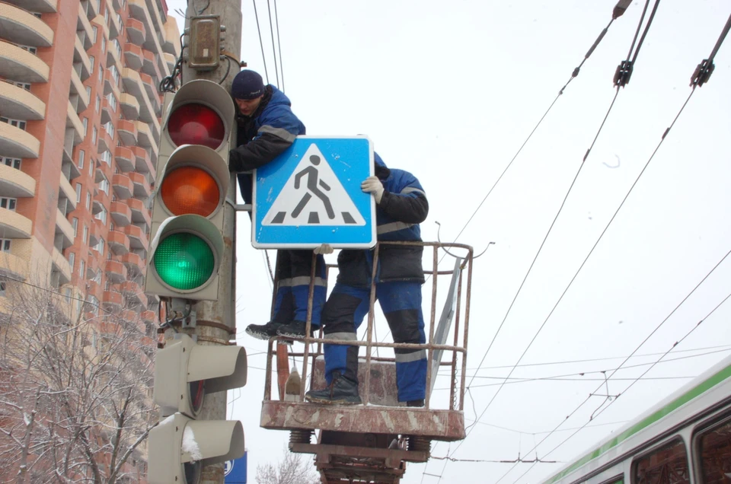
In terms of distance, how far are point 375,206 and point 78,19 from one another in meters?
54.2

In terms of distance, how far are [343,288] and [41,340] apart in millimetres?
23222

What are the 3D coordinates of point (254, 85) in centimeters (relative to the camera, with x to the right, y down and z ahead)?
(-65, -92, 495)

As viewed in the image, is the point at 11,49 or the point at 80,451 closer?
the point at 80,451

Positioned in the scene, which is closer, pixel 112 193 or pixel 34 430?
pixel 34 430

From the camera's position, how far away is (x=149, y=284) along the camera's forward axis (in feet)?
11.3

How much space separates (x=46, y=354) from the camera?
85.0 ft

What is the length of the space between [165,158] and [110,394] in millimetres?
24054

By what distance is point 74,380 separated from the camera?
2594 cm

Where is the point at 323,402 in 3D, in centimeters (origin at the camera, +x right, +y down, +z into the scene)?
(-27, 103, 535)

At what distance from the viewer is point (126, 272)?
67.4 metres

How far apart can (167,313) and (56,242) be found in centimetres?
5027

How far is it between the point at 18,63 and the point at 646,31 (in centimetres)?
4523

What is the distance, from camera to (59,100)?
160ft

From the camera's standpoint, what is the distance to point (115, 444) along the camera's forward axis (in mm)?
25734

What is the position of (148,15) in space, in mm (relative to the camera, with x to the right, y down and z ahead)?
(-18778, -19636, 72625)

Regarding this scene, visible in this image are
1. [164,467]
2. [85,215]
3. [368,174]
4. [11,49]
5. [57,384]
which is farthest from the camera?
[85,215]

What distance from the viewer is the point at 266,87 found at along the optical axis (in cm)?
536

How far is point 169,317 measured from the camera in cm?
358

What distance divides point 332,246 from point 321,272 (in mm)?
989

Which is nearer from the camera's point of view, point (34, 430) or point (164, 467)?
point (164, 467)

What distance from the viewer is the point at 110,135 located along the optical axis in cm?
6475

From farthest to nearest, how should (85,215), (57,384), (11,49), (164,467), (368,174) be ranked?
(85,215) > (11,49) > (57,384) > (368,174) > (164,467)
